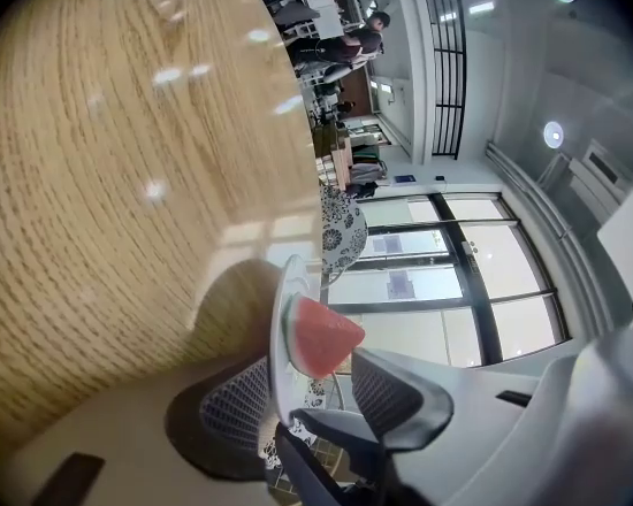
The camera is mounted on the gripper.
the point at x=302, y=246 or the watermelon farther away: point at x=302, y=246
